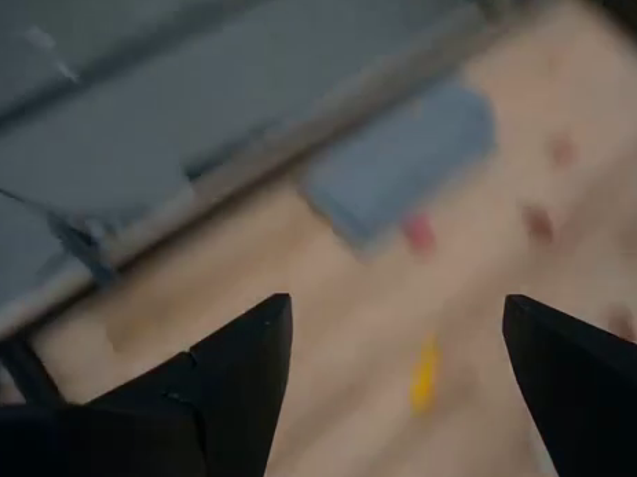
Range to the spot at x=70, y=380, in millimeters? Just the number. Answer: 462
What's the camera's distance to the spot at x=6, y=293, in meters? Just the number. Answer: 1.343
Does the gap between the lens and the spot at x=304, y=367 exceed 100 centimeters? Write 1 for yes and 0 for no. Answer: 0
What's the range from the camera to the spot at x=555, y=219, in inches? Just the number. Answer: 20.5
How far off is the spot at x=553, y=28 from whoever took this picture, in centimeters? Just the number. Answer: 61.1
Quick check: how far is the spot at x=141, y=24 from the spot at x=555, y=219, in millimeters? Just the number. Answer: 1622
